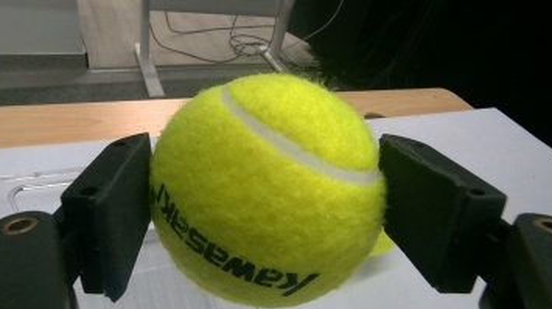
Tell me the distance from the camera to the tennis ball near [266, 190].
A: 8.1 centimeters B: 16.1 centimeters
A

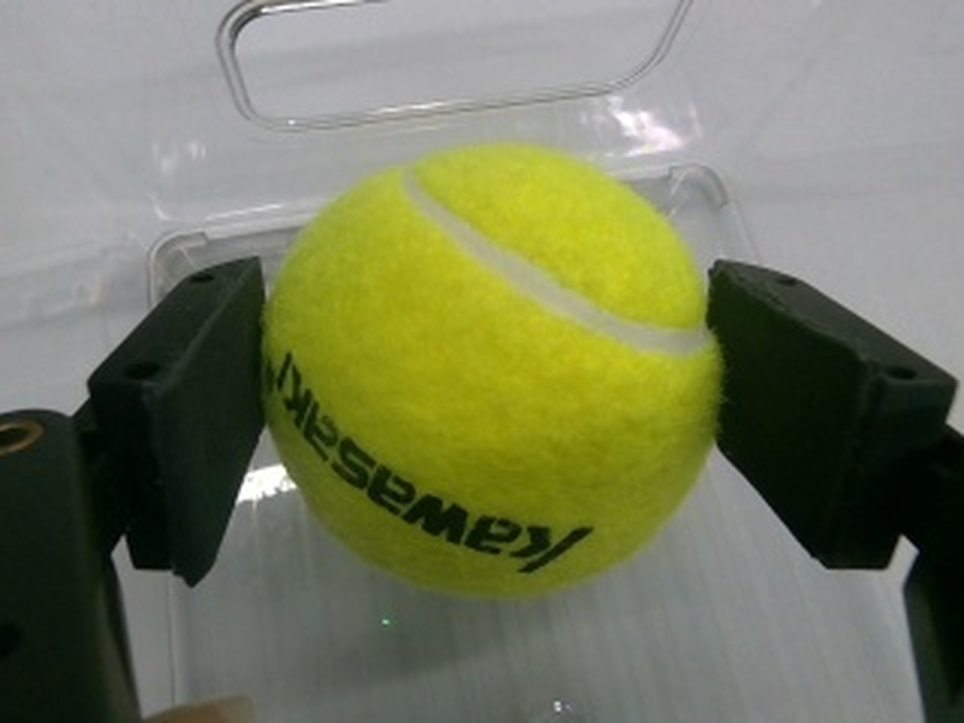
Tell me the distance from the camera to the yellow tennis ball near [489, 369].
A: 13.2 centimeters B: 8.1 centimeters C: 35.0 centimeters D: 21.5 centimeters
B

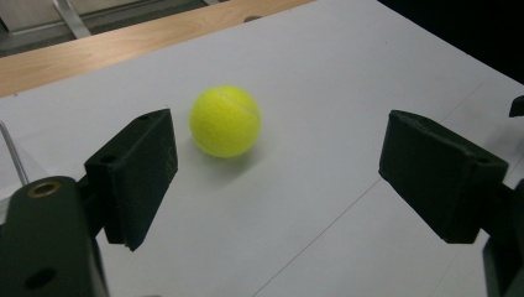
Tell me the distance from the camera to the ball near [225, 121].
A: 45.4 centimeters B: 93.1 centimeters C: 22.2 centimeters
C

